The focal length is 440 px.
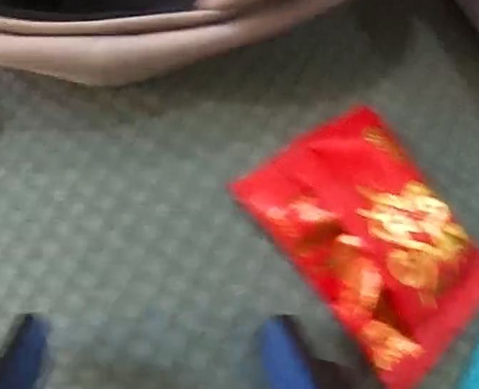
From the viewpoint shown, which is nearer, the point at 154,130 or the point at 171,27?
the point at 171,27

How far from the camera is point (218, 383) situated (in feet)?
0.380

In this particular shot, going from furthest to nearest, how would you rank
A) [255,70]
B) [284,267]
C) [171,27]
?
[255,70] > [284,267] > [171,27]

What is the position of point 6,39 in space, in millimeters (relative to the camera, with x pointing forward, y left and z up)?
(96, 58, 41)

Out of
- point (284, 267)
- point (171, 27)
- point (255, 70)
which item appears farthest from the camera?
point (255, 70)

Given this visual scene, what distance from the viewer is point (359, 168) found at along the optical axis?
13.4 cm

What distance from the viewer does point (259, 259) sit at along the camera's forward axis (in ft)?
0.419

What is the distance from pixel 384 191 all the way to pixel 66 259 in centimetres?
10.1

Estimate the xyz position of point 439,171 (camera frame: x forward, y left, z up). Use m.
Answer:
(0.139, -0.069, 0.008)

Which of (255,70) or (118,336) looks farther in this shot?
(255,70)

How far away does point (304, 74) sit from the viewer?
149 millimetres

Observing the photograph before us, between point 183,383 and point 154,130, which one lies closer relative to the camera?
point 183,383

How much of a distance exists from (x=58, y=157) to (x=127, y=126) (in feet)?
0.085

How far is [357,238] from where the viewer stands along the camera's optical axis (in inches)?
4.94

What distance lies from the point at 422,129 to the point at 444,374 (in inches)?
3.21

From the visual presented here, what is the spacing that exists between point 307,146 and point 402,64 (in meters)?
0.056

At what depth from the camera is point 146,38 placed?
103 millimetres

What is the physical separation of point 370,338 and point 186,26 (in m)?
0.099

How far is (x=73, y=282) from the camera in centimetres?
12.4

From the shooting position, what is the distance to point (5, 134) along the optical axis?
0.139 meters

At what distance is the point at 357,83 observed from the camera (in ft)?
0.489

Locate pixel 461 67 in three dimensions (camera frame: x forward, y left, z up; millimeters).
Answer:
(154, -91, 50)

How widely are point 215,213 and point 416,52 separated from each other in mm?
102
